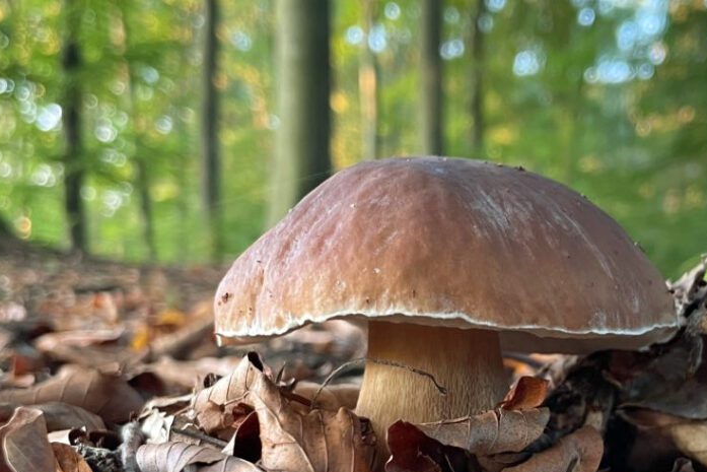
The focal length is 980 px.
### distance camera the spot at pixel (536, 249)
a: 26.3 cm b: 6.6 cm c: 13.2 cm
a

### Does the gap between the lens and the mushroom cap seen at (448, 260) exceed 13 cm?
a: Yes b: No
a

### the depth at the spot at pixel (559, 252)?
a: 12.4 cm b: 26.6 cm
b

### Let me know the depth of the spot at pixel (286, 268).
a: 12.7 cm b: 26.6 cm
b

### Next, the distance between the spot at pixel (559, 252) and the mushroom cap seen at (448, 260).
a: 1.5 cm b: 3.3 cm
b

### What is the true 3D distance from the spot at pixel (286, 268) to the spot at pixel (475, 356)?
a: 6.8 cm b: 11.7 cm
a

